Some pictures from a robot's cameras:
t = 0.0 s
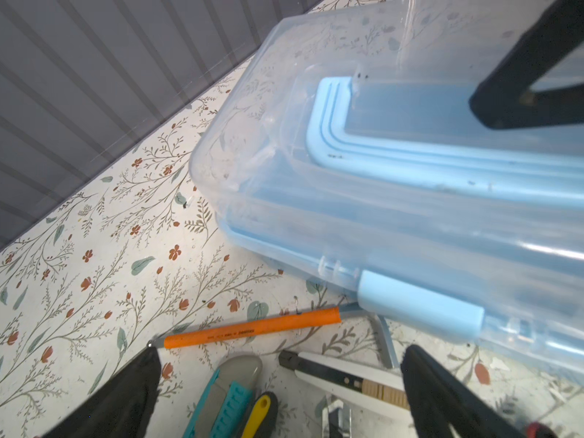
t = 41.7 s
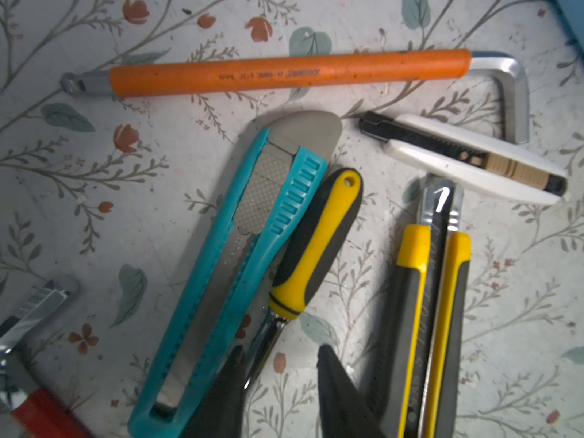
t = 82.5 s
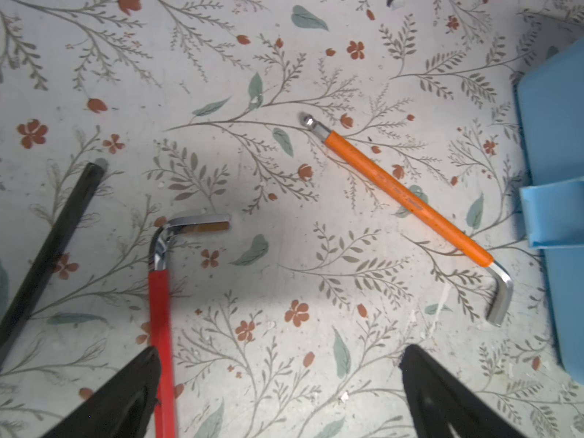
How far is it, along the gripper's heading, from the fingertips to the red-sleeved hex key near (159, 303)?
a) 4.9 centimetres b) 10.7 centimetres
a
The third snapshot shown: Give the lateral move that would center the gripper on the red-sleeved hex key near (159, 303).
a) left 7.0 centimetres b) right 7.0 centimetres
a
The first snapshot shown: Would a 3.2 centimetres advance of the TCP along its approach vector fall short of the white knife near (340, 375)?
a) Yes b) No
a
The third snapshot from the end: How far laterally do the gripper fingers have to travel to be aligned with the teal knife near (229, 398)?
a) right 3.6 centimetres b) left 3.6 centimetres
b
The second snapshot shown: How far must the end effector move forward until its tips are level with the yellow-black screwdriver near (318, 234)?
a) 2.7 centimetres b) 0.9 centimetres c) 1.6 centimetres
a
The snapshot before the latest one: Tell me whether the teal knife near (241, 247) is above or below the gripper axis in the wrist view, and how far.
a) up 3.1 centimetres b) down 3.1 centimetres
a
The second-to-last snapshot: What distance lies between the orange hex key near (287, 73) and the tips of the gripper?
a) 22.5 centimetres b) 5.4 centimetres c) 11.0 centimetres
c
